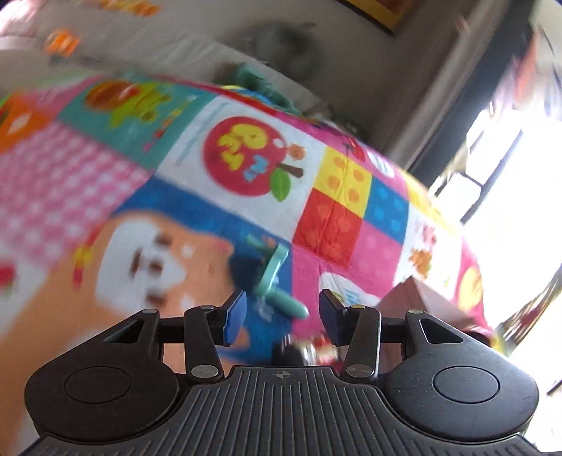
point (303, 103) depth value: 37.1 inches.
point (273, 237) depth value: 13.1 inches.
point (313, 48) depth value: 38.1 inches.
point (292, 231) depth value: 14.0 inches.
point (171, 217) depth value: 10.0 inches.
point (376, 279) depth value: 15.4 inches.
